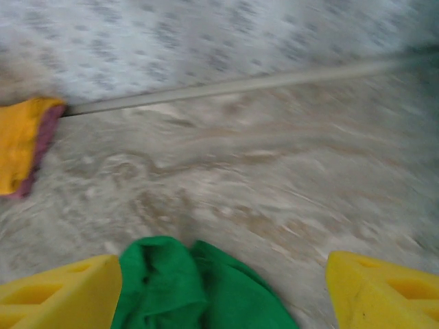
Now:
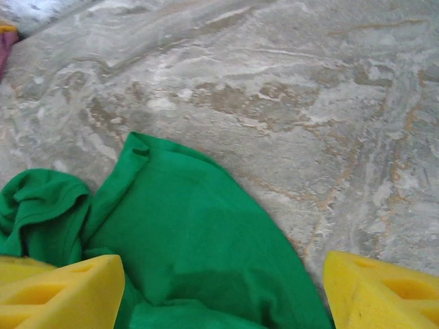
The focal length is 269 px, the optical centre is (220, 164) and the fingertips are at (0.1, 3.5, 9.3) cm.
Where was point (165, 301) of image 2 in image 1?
out of view
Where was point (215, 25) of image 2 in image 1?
[251, 159]
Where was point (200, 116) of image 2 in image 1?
[238, 233]
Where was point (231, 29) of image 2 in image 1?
[264, 166]
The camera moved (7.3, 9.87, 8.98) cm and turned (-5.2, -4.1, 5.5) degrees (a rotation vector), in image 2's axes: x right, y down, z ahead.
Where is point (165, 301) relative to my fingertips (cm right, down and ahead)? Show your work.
Same point in image 1: out of view, so can't triangulate
Estimated depth ≈ 20.7 cm
Right of the camera ≈ -4.3 cm
Down from the camera ≈ 10.7 cm
Offset = (right, down, depth) − fingertips = (-4.3, 10.7, 20.7) − (0.1, 3.5, 9.3) = (-4.4, 7.2, 11.4) cm
Between the fingers? no
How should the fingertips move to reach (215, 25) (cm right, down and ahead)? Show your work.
Same point in image 1: (251, 159)
Lens distortion: small
Corrected for the turn = (251, 159) rotated by (5.2, 4.1, -5.5) degrees = (269, 130)
Shift in y = 130 − 25 = 105 px
Pixels from centre = 130 − 164 = -34 px
Depth = (focal length × move down − pixels from centre × move ahead) ÷ shift = (269 × 9.87 − (-34) × 8.98) ÷ 105 = (2655.03 − (-305.32)) ÷ 105 = 2960.35 ÷ 105 = 28.2 cm
Right of the camera = (x − centre x) × depth ÷ focal length = (215 − 220) × 28.2 ÷ 269 = -0.5 cm
Down from the camera = (y − centre y) × depth ÷ focal length = (25 − 164) × 28.2 ÷ 269 = -14.6 cm
Offset = (right, down, depth) − fingertips = (-0.5, -14.6, 28.2) − (0.1, 3.5, 9.3) = (-0.6, -18.1, 18.9) cm
Between the fingers? no
